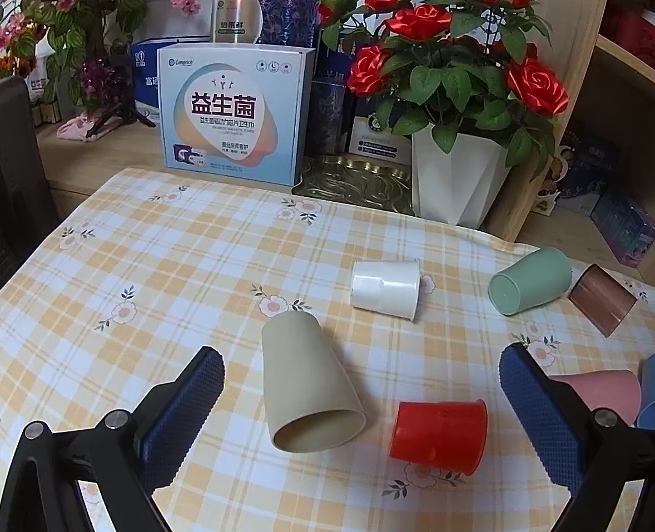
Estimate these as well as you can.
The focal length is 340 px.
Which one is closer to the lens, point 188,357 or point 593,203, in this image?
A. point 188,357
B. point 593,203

A

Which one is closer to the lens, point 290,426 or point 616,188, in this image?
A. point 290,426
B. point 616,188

A

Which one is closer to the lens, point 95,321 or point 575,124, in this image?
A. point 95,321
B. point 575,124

A

